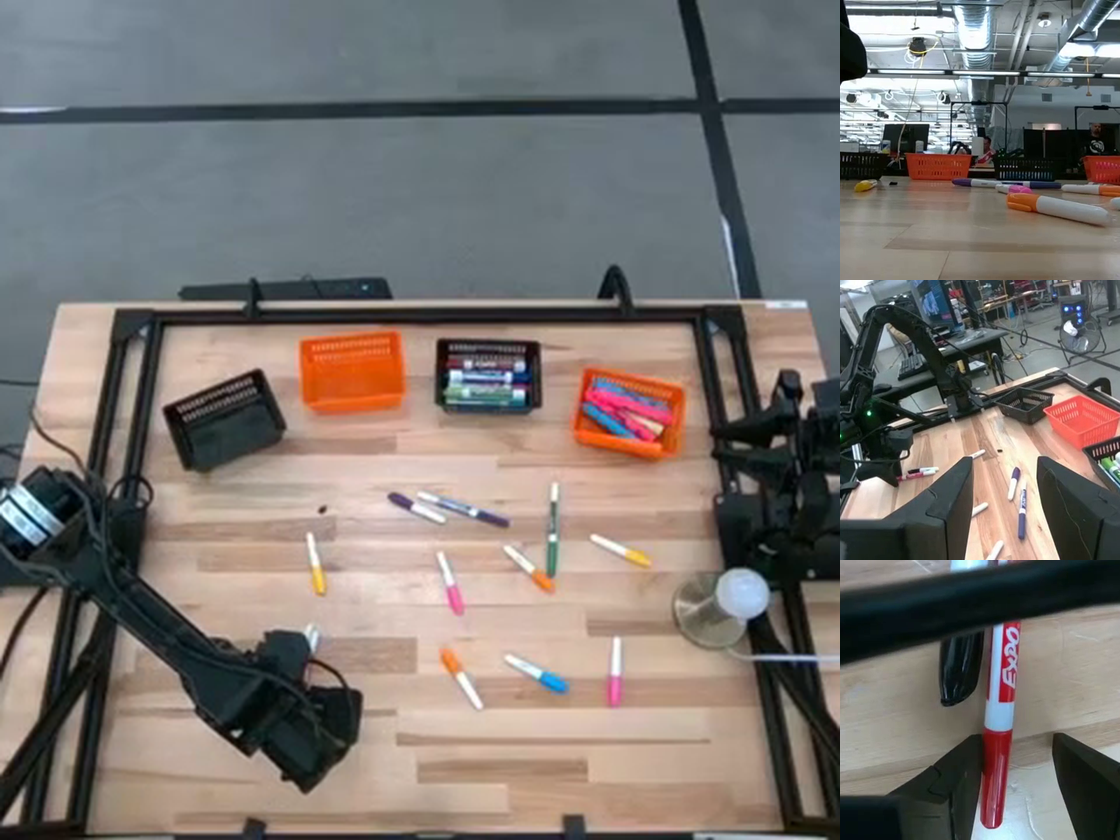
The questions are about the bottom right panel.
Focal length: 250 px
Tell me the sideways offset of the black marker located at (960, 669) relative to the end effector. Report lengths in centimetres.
From here, 2.2 centimetres to the left.
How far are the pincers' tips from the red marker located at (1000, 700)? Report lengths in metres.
The fingertips are 0.031 metres from the red marker located at (1000, 700).
